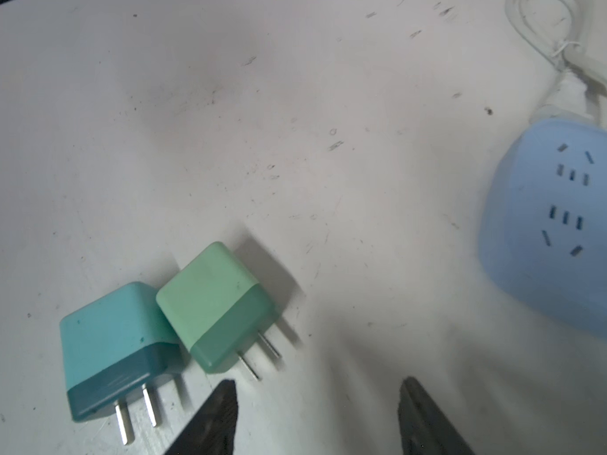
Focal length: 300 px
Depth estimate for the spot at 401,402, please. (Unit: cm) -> 9.1
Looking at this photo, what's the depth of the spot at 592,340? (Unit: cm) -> 14.5
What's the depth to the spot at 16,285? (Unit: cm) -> 18.0
